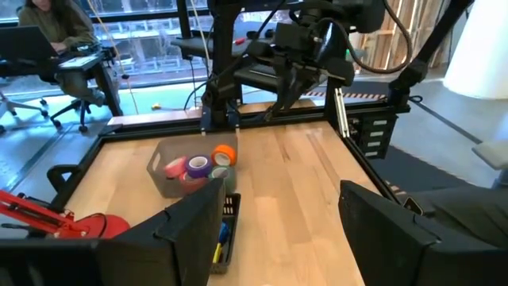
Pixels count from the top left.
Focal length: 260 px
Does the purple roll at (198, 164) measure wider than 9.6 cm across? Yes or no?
no
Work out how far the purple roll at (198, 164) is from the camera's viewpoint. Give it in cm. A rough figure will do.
That's 61 cm.
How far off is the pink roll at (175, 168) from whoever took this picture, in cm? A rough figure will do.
Approximately 61 cm.
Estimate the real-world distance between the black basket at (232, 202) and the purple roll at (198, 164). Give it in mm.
Around 139 mm.
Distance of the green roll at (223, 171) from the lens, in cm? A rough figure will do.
Roughly 62 cm.
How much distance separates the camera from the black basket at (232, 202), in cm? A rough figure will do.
It's roughly 52 cm from the lens.
